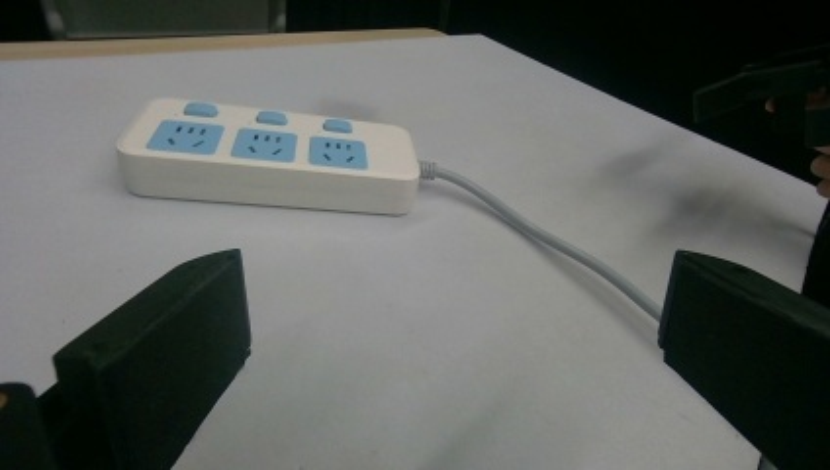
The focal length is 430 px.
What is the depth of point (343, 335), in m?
0.191
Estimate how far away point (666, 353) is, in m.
0.085
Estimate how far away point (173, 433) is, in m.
0.065
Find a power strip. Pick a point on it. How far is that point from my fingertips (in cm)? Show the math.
Where the fingertips would meet: at (453, 259), depth ≈ 11.2 cm
Power strip: at (265, 155), depth ≈ 23.7 cm
Forward = object depth - fingertip depth = 23.7 - 11.2 = 12.5 cm
Right of the fingertips ≈ -9.3 cm
Down from the fingertips ≈ -5.1 cm
Distance = sqrt(forward^2 + right^2 + down^2) = sqrt(12.5^2 + (-9.3)^2 + (-5.1)^2) = 16.4 cm
